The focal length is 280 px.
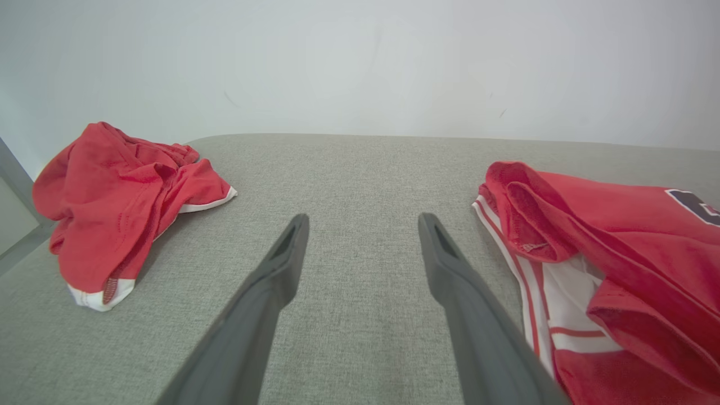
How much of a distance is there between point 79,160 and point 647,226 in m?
0.455

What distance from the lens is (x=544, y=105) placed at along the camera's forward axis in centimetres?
54.4

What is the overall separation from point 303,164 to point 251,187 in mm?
73

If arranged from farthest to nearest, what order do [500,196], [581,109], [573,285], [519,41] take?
[581,109] > [519,41] > [500,196] > [573,285]

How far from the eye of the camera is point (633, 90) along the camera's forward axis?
1.678 feet

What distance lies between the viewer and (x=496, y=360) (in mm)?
57

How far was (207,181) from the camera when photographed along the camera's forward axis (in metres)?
0.262

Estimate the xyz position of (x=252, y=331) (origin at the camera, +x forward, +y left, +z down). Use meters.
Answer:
(0.065, 0.025, 0.029)

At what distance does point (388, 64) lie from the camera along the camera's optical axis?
525mm

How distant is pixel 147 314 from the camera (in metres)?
0.185

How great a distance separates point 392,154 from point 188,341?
29.4cm

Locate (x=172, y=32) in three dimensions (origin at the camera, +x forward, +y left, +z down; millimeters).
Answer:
(515, 365, -361)

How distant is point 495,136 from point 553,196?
46.0 centimetres

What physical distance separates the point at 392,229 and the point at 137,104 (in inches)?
27.23

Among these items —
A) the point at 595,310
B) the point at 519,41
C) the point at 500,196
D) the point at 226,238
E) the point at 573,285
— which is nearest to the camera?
the point at 595,310

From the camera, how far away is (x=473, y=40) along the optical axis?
492 millimetres

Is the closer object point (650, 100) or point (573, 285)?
point (573, 285)

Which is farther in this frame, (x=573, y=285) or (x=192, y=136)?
(x=192, y=136)

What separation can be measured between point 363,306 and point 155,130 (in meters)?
0.705

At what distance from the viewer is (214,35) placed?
51.4cm

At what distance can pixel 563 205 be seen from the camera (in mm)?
178

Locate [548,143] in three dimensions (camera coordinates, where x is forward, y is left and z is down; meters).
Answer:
(0.411, -0.297, -0.111)

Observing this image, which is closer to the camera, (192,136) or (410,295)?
(410,295)
